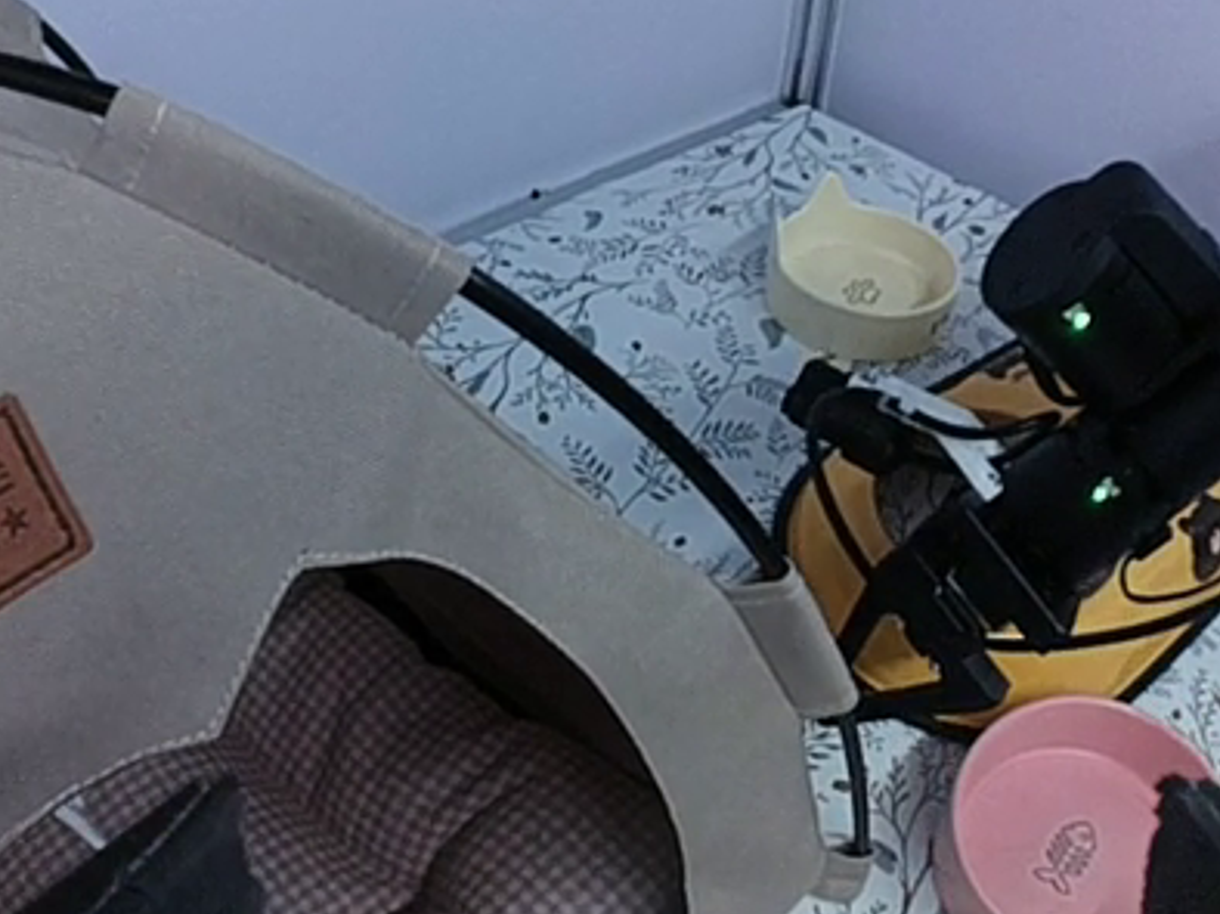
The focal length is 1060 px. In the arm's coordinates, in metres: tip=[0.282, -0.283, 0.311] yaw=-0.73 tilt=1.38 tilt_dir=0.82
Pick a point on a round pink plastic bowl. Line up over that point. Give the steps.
Round pink plastic bowl: pixel (1048, 831)
Where the gripper would land: below the image
Gap right in the image ≈ 0.180 m
Gap up in the image ≈ 0.144 m
Image right, in the arm's axes = (cos(yaw), sin(yaw)) = (cos(-0.73), sin(-0.73)) = (0.745, -0.667)
Image up, in the arm's axes = (-sin(yaw), cos(yaw)) = (0.667, 0.745)
Move = gap right × image right + gap up × image up = 0.180 × (0.745, -0.667) + 0.144 × (0.667, 0.745) = (0.230, -0.013) m
Target = tip + move = (0.282, -0.283) + (0.230, -0.013) = (0.512, -0.296) m
Distance to move = √(0.230² + (-0.013)²) = 0.230 m
Lined up before moving (within 0.02 m)? 0.230 ≥ 0.02, so no
